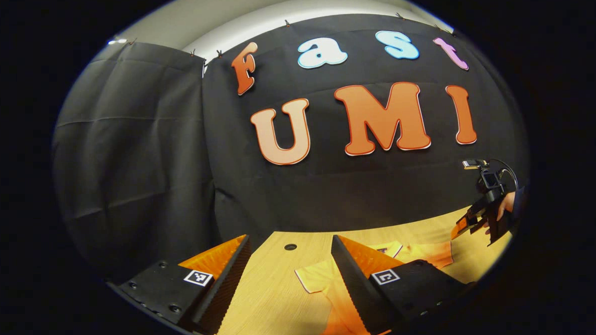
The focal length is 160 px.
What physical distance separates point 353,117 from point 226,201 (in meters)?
0.810

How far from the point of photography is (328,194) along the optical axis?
70.1cm

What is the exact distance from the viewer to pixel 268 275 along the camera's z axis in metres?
0.422

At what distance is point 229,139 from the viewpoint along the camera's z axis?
77.3cm

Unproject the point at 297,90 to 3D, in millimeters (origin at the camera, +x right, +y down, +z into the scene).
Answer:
(2, -390, 639)

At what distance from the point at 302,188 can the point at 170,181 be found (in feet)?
2.115

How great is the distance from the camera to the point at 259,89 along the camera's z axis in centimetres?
68.2

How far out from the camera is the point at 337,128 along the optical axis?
0.632 metres

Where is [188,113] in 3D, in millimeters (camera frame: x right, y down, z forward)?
(-618, -356, 711)

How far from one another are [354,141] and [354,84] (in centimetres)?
28.4

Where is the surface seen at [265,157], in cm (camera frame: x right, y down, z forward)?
(-15.2, -5.4, 74.7)

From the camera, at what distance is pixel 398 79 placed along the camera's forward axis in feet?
1.596

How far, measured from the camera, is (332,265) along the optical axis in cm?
43.9

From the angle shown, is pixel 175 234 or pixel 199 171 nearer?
pixel 175 234

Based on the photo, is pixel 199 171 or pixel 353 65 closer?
pixel 353 65

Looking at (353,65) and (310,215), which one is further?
(310,215)

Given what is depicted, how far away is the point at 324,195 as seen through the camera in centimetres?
70.7

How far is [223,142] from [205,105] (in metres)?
0.317

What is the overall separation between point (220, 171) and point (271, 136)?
370 mm

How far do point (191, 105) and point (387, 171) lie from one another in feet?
3.621

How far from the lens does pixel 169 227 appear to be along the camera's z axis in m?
0.524
